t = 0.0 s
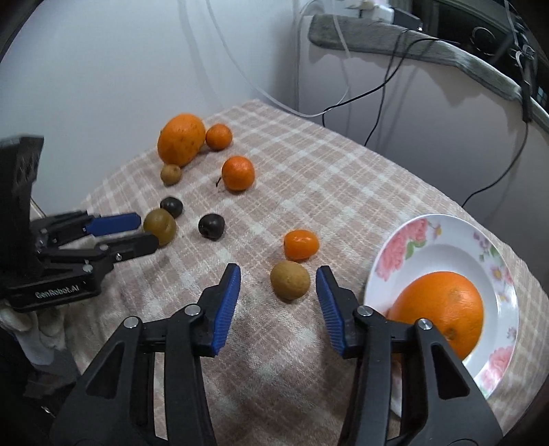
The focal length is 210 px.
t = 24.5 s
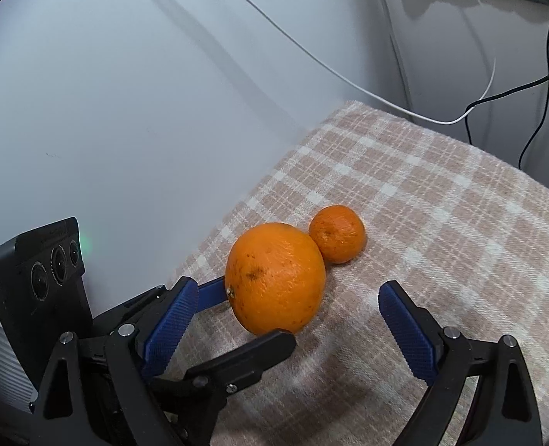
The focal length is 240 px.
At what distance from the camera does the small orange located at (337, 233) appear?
~14.8 centimeters.
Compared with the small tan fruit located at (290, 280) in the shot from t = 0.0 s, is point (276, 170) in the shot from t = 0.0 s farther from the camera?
Yes.
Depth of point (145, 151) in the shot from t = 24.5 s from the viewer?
~17.6 centimeters.
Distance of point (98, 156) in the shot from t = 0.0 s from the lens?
~24.2 centimeters.
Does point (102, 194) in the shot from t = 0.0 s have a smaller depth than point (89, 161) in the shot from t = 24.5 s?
No.
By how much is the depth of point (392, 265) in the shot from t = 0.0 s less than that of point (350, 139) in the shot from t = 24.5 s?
8.3 centimeters.
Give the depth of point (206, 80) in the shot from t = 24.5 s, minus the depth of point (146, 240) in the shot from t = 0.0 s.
3.1 centimeters.
